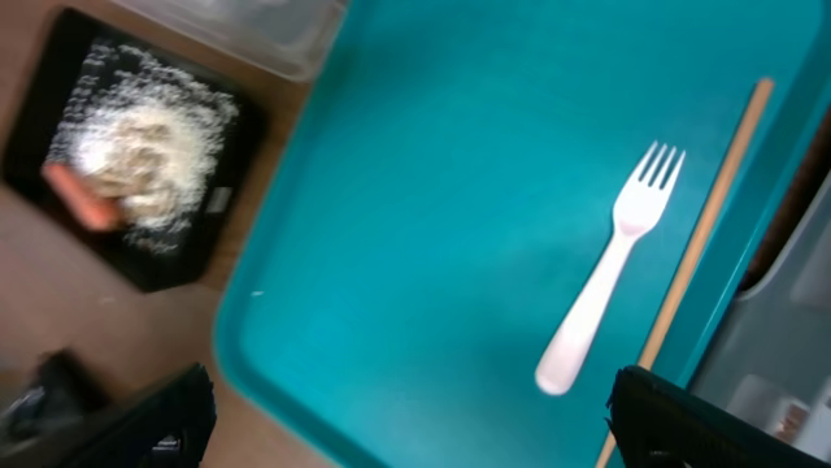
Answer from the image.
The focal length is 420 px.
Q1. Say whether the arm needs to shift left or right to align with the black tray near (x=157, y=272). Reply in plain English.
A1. Horizontally, the black tray near (x=157, y=272) is offset from the gripper to the left.

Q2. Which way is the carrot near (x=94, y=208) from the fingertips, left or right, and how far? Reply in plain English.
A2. Seen from the wrist camera, the carrot near (x=94, y=208) is offset from the fingertips by 11.9 in to the left.

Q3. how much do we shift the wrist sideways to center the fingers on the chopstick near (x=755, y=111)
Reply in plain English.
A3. In the left-right direction, the chopstick near (x=755, y=111) is displaced from the claw by 7.5 in to the right.

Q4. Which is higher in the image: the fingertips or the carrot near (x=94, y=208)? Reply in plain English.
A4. In the image, the carrot near (x=94, y=208) appears higher than the fingertips.

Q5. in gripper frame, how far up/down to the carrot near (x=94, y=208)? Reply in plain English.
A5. The up/down offset of the carrot near (x=94, y=208) from the tool axis, in the gripper frame, is 2.8 in down.

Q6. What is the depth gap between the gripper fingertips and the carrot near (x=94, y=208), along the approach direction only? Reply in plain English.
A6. In the gripper's forward direction, the gap from the tips to the carrot near (x=94, y=208) measures 11.5 in.

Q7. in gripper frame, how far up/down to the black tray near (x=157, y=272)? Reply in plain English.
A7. The gripper's vertical error to the black tray near (x=157, y=272), expressed in its own frame, is 4.2 in down.

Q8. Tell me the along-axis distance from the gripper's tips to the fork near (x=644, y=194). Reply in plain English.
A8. The axial distance from the jaws to the fork near (x=644, y=194) is 6.3 in.

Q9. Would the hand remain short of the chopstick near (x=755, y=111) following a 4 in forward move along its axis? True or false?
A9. True.

